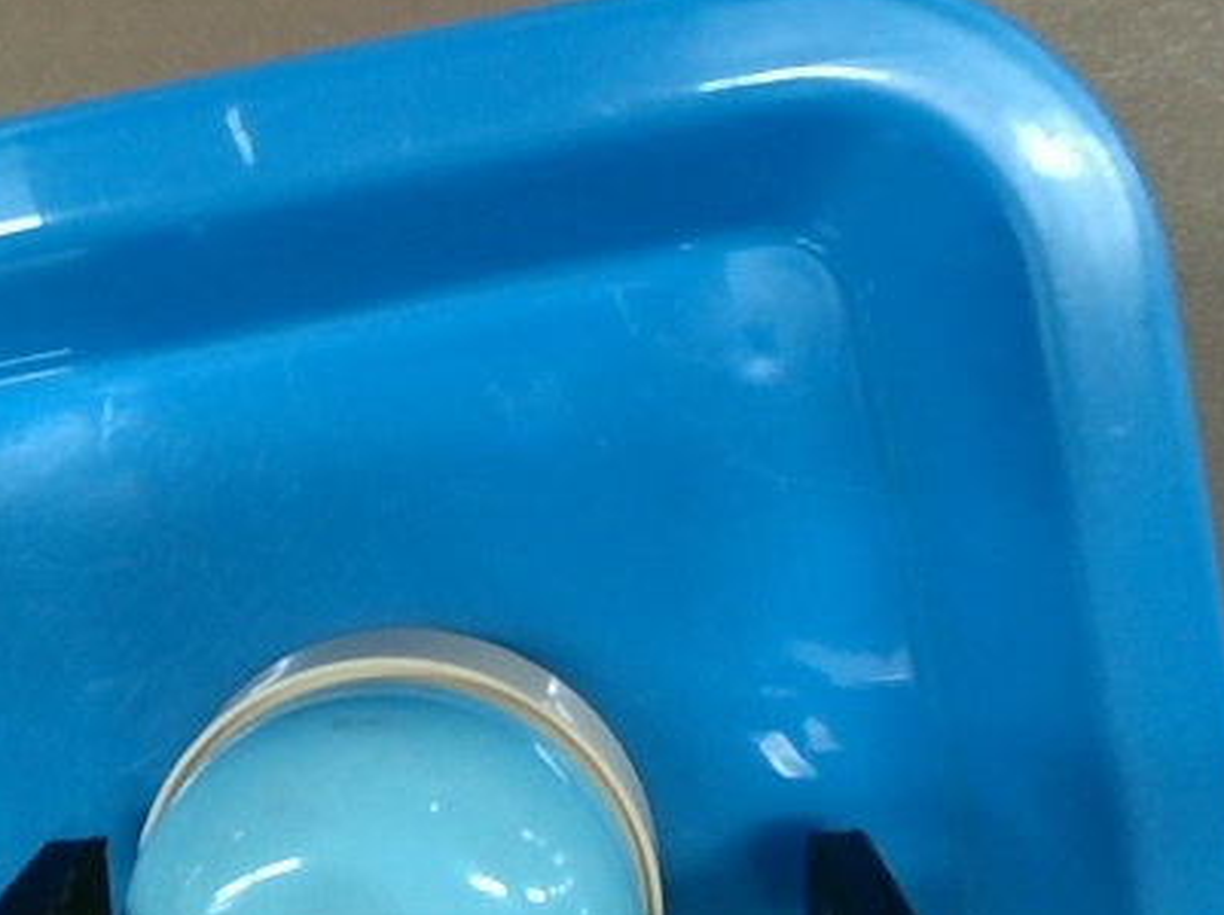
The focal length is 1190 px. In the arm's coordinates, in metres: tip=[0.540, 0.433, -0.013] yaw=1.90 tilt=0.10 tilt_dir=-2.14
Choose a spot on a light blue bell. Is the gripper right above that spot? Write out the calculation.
Light blue bell: at (398, 910)
Spot straight below the gripper: (457, 855)
Error right in the picture ≈ 0.001 m
Error up in the picture ≈ 0.015 m (as if seen from straight overhead; perspective puts the point's pixel below the landing spot)
Picture right, in the arm's axes = (cos(yaw), sin(yaw)) = (cos(1.90), sin(1.90)) = (-0.323, 0.946)
Picture up, in the arm's axes = (-sin(yaw), cos(yaw)) = (-0.946, -0.323)
Move = error right · picture right + error up · picture up = 0.001 · (-0.323, 0.946) + 0.015 · (-0.946, -0.323) = (-0.015, -0.004) m
Target = tip + move = (0.540, 0.433) + (-0.015, -0.004) = (0.525, 0.429) m
Distance to move = √((-0.015)² + (-0.004)²) = 0.016 m
Lined up (within 0.02 m)? 0.016 < 0.02, so yes
